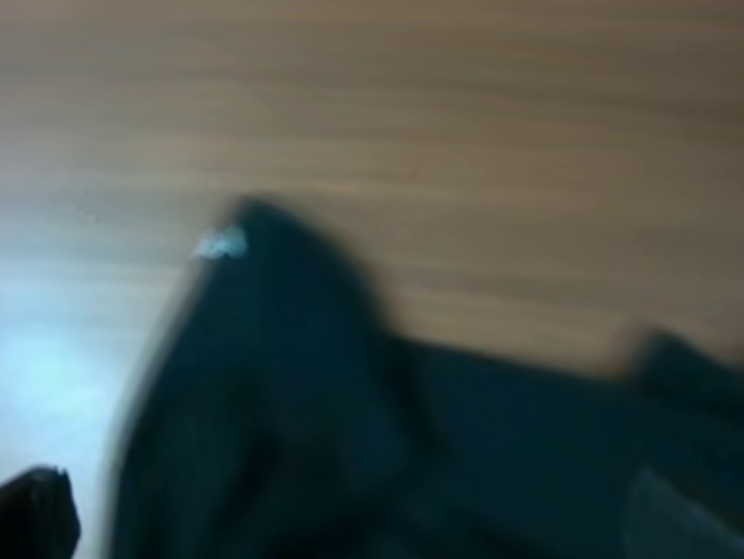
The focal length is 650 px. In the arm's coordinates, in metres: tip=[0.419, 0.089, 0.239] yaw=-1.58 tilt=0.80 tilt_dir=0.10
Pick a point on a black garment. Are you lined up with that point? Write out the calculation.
Black garment: at (380, 478)
Going straight down, the gripper lands at: (407, 508)
Error right in the image ≈ -0.013 m
Error up in the image ≈ 0.015 m
Image right, in the arm's axes = (cos(yaw), sin(yaw)) = (cos(-1.58), sin(-1.58)) = (-0.009, -1.000)
Image up, in the arm's axes = (-sin(yaw), cos(yaw)) = (1.000, -0.009)
Move = error right · image right + error up · image up = -0.013 · (-0.009, -1.000) + 0.015 · (1.000, -0.009) = (0.015, 0.013) m
Target = tip + move = (0.419, 0.089) + (0.015, 0.013) = (0.434, 0.102) m
Distance to move = √(0.015² + 0.013²) = 0.01985 m
Lined up (within 0.02 m)? 0.01985 < 0.02, so yes
